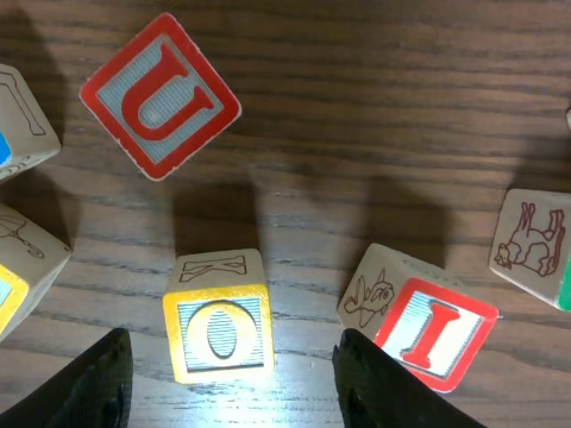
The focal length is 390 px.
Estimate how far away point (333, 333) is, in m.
0.143
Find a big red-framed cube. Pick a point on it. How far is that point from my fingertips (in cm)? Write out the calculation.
Where the fingertips would meet: at (227, 351), depth ≈ 9.5 cm
Big red-framed cube: at (158, 96), depth ≈ 9.5 cm
Ahead = object depth - fingertip depth = 9.5 - 9.5 = 0.0 cm
Right of the fingertips ≈ -1.7 cm
Down from the fingertips ≈ -6.3 cm
Distance = √(ahead² + right² + down²) = √(0.0² + (-1.7)² + (-6.3)²) = 6.5 cm
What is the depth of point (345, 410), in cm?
8.2
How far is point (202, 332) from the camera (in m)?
0.109
